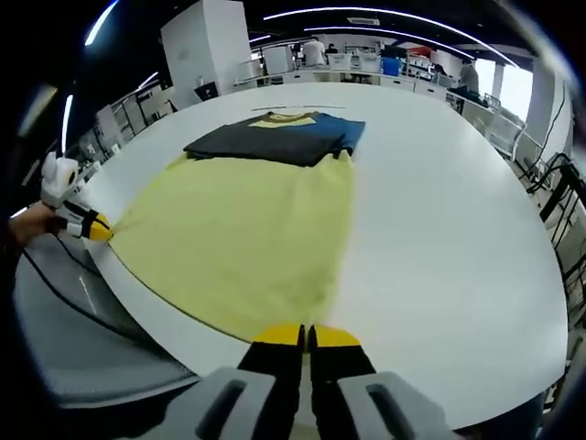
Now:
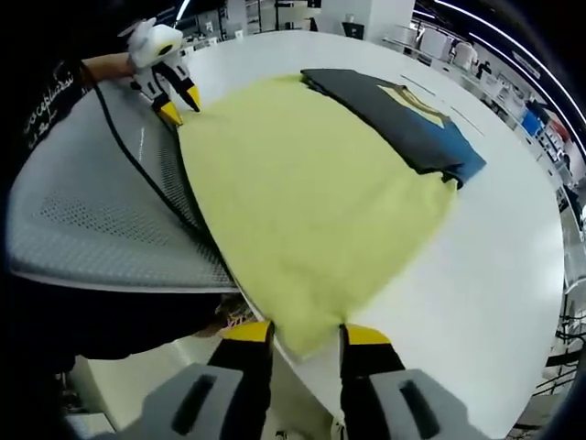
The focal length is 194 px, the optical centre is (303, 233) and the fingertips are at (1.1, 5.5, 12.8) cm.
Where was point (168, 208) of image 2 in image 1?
[118, 334]
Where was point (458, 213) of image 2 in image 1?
[362, 172]
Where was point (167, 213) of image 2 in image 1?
[117, 340]
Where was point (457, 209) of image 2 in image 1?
[359, 170]
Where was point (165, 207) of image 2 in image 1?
[115, 336]
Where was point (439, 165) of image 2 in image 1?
[324, 150]
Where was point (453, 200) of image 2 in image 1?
[351, 165]
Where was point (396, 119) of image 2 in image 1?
[274, 141]
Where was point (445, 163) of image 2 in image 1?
[328, 145]
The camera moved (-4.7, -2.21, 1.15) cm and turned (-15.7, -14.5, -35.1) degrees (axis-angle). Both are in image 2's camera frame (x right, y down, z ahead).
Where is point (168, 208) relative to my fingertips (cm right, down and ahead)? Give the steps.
In image 1: (118, 334)
Lens distortion: significant, but it mostly cancels in the depth
Corrected for the turn = (118, 334) rotated by (15.7, 14.5, 35.1) degrees = (192, 181)
Shift in y = 181 - 208 = -27 px
Pixels from centre = 181 - 233 = -52 px
Depth = (focal length * move down - pixels from centre * move ahead) / shift = (194 * (-2.21) - (-52) * 1.15) / (-27) = (-428.74 - (-59.8)) / (-27) = -368.94 / (-27) = 13.7 cm
Right of the camera ~ -11.6 cm
Down from the camera ~ -2.2 cm
From the fingertips = (right, down, depth) - fingertips = (-11.6, -2.2, 13.7) - (1.1, 5.5, 12.8) = (-12.7, -7.7, 0.9) cm
If I closed now, would that point be between the fingertips? no
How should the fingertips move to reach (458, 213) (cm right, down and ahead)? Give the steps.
In image 1: (362, 172)
Lens distortion: too large to triangulate
Estimated depth ~ 15.5 cm
Right of the camera ~ 16.3 cm
Down from the camera ~ -2.2 cm
From the fingertips = (right, down, depth) - fingertips = (16.3, -2.2, 15.5) - (1.1, 5.5, 12.8) = (15.2, -7.7, 2.7) cm
If I closed now, would that point be between the fingertips? no
